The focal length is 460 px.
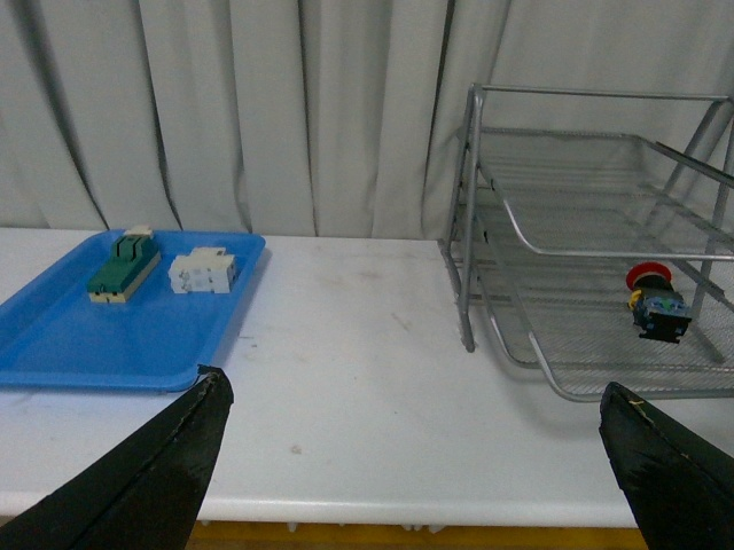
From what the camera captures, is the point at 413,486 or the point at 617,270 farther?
the point at 617,270

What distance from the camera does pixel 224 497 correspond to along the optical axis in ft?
1.16

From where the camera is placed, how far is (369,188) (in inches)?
27.95

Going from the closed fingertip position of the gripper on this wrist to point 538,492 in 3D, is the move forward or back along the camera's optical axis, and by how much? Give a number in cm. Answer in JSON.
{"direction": "forward", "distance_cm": 26.5}

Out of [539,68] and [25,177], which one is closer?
[539,68]

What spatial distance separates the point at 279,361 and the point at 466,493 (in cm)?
23.4

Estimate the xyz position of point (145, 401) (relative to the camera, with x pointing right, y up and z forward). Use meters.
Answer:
(-0.214, -0.116, 0.439)

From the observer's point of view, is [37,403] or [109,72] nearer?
[37,403]

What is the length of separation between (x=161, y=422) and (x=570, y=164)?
0.70 meters

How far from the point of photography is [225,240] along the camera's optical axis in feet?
2.29

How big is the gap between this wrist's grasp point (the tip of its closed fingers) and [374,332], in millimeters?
445

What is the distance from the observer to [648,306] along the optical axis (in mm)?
471

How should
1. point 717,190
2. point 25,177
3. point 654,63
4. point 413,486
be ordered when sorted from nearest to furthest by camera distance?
point 413,486, point 717,190, point 654,63, point 25,177

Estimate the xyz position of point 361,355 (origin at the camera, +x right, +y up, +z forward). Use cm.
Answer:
(-0.6, -8.2, 50.9)

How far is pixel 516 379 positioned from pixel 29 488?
1.455ft

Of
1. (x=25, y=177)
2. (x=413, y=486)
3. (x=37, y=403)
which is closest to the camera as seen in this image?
(x=413, y=486)

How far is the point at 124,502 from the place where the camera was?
2.54 inches

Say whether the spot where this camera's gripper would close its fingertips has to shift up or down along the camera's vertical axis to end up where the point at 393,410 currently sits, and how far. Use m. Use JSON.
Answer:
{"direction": "down", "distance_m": 0.102}

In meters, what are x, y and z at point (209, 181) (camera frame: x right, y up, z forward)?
(-0.239, 0.152, 0.692)

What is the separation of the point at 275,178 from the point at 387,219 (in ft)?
0.60

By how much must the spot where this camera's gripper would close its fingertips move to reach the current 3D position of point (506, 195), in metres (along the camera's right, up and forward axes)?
(0.121, 0.102, 0.324)

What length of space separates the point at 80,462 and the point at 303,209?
457 millimetres

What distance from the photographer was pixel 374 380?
18.71 inches

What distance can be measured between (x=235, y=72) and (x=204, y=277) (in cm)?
27.5

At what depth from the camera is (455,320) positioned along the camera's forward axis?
0.57 metres

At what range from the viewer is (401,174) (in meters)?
0.68

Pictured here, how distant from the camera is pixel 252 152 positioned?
66.6 cm
